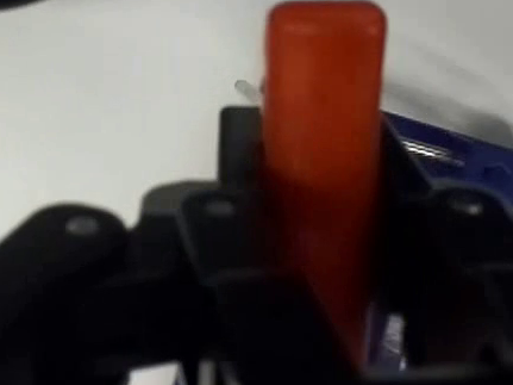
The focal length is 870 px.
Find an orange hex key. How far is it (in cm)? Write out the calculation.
Location: (321, 116)
Endpoints: (263, 177), (378, 183)
Span in the image = sqrt((378 - 263)^2 + (183 - 177)^2) = 115 px
Actual span ≈ 1.9 cm
Distance from the camera = focal length * actual span / span in the image = 870 * 1.9 / 115 = 14.4 cm
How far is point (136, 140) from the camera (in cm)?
46.3
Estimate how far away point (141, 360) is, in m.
0.12
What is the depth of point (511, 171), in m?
0.41
